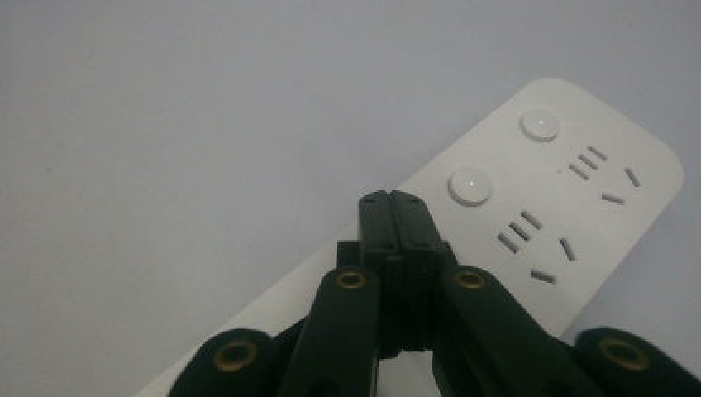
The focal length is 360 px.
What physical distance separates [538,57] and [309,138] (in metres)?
0.139

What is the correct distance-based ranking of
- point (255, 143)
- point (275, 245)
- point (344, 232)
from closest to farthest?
1. point (344, 232)
2. point (275, 245)
3. point (255, 143)

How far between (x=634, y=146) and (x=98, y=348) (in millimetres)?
211

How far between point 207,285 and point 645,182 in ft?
0.546

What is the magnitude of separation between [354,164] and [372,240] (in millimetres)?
91

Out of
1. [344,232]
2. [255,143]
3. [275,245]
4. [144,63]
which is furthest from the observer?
[144,63]

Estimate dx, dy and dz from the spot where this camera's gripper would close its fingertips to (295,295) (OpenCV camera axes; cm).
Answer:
(-2.5, 2.2, -0.5)

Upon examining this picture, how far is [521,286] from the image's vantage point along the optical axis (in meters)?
0.110

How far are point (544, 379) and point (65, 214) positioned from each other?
18.0 centimetres

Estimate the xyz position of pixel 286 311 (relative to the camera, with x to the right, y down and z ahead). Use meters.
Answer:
(-0.018, 0.033, 0.105)

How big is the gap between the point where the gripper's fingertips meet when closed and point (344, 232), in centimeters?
1.4

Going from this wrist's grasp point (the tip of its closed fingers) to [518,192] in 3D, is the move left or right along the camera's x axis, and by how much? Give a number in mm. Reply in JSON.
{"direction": "right", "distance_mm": 50}

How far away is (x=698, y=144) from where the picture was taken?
177 mm

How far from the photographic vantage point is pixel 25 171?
16.0cm

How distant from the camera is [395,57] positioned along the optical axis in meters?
0.200

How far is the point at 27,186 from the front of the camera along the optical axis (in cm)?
15.7

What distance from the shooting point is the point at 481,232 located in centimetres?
11.8

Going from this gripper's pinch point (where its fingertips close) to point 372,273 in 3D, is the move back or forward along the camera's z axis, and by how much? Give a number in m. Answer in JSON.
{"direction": "back", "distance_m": 0.042}

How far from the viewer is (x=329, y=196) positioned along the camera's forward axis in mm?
159

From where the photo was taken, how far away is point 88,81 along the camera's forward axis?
0.610 ft

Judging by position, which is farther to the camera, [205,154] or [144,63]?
[144,63]

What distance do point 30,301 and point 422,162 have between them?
167 millimetres

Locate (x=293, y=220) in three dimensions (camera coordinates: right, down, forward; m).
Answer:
(-0.024, 0.010, 0.152)

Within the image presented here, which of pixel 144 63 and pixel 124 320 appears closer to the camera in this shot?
pixel 124 320

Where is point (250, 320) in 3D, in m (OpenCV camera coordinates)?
(-0.028, 0.035, 0.103)

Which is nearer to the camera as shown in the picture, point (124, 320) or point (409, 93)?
point (124, 320)

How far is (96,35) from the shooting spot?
0.663ft
